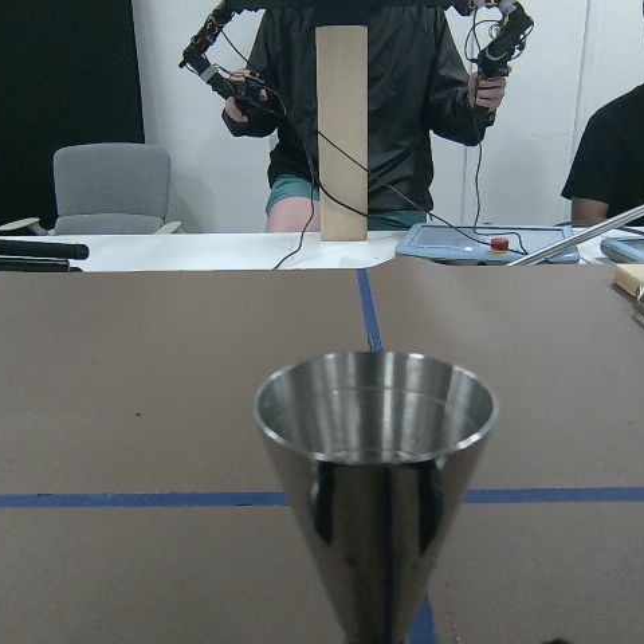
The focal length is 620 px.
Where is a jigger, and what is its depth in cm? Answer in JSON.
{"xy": [373, 435], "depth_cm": 14.7}
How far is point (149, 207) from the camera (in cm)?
222.6
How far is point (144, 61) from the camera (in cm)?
230.2
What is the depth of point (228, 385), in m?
0.401
